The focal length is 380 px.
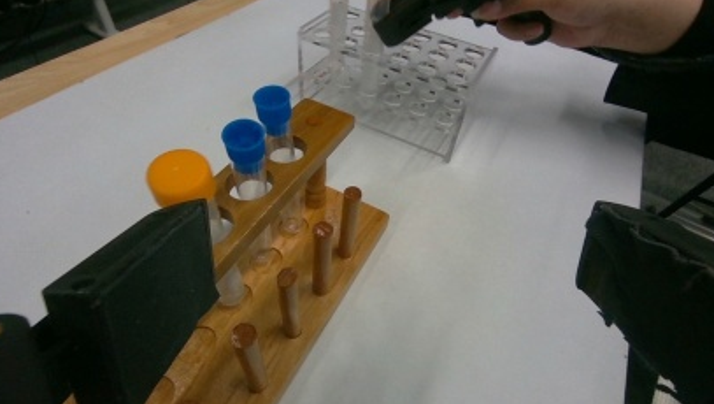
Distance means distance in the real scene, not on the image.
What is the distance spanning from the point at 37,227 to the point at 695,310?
1.094ft

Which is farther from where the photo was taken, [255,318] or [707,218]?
[707,218]

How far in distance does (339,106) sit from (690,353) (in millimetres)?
325

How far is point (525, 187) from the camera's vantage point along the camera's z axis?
1.043ft

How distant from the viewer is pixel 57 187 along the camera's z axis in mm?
281

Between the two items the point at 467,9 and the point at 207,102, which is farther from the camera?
the point at 207,102

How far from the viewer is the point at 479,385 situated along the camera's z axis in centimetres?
21.0

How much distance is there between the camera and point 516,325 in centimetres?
23.5

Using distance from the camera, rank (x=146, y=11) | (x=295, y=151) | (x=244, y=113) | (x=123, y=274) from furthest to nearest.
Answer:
1. (x=146, y=11)
2. (x=244, y=113)
3. (x=295, y=151)
4. (x=123, y=274)

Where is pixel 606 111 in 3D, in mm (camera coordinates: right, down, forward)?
(267, -97, 402)

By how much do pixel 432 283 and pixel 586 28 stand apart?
237mm

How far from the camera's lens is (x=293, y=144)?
8.16 inches

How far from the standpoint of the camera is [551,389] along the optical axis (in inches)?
8.30

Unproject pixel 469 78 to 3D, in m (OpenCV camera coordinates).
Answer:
(0.086, -0.095, 0.291)

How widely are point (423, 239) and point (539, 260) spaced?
8.3 centimetres

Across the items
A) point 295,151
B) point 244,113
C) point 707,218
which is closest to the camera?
point 295,151

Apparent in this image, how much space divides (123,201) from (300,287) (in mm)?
155

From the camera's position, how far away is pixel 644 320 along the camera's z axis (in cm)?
7.0

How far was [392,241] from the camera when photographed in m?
0.272

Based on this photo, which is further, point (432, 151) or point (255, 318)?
point (432, 151)

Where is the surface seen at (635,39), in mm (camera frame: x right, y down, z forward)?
(225, -131, 302)

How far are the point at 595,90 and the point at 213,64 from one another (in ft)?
1.404

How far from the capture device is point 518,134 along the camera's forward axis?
36.5 cm
